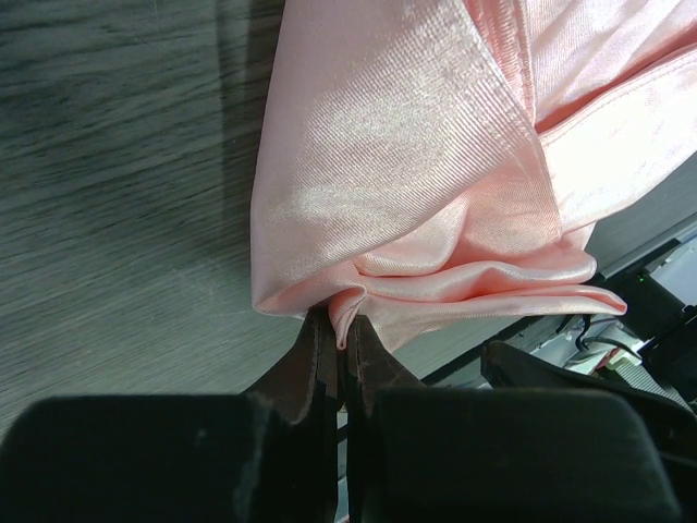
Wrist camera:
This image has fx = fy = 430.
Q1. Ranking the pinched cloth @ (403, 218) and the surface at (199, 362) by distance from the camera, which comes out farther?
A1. The surface at (199, 362)

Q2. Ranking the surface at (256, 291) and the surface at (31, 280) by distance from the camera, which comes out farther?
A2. The surface at (256, 291)

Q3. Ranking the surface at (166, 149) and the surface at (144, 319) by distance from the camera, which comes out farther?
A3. The surface at (144, 319)

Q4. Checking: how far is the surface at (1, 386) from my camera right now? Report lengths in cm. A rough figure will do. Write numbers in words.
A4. Eleven centimetres

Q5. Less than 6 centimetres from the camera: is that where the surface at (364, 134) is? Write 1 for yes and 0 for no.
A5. 0

